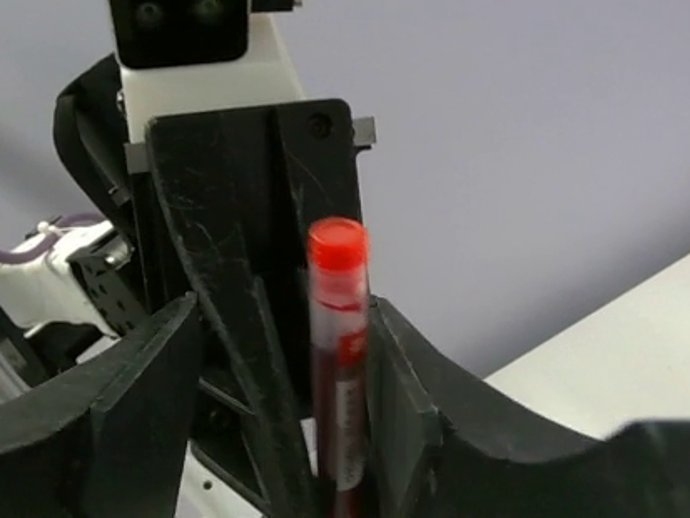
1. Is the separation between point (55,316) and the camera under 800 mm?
yes
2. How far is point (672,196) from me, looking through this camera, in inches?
31.9 in
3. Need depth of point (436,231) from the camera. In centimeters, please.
77.6 cm
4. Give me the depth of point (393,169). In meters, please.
0.748 m
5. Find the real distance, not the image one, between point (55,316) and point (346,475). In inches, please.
14.6 in
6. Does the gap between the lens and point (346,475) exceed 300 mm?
no
